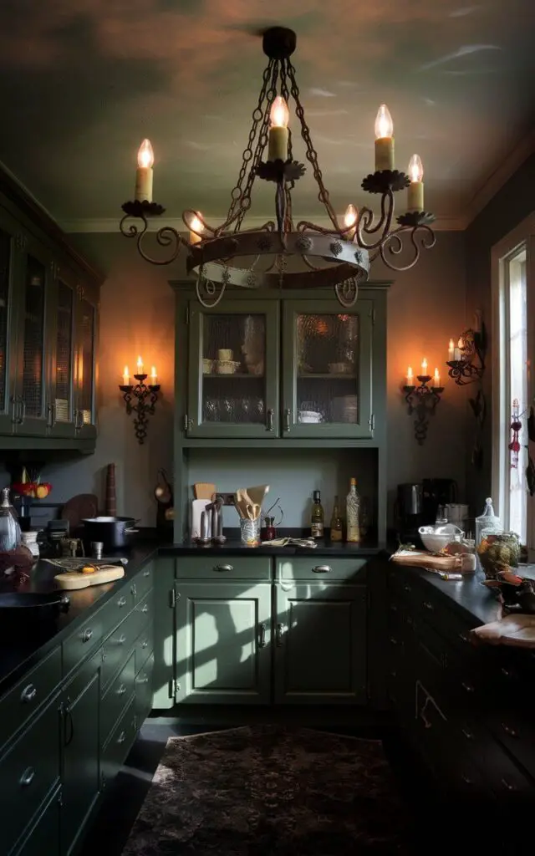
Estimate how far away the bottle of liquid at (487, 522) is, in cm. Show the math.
Edge pixels: (490, 497), (477, 548)
Physical size ≈ 22.6 cm
Size in pixels = sqrt((490 - 477)^2 + (548 - 497)^2) = 53 px
Focal length ≈ 660 px
Distance = focal length * physical size / size in pixels = 660 * 22.6 / 53 = 281.4 cm
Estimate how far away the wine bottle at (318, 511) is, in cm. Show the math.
Edge pixels: (317, 490), (316, 538)
Physical size ≈ 27.4 cm
Size in pixels = sqrt((317 - 316)^2 + (538 - 490)^2) = 48 px
Distance = focal length * physical size / size in pixels = 660 * 27.4 / 48 = 376.8 cm
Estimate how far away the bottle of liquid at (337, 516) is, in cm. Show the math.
Edge pixels: (336, 496), (336, 542)
Physical size ≈ 25.2 cm
Size in pixels = 542 - 496 = 46 px
Distance = focal length * physical size / size in pixels = 660 * 25.2 / 46 = 361.6 cm
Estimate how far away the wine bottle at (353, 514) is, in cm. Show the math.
Edge pixels: (353, 477), (353, 544)
Physical size ≈ 35.7 cm
Size in pixels = 544 - 477 = 67 px
Distance = focal length * physical size / size in pixels = 660 * 35.7 / 67 = 351.7 cm
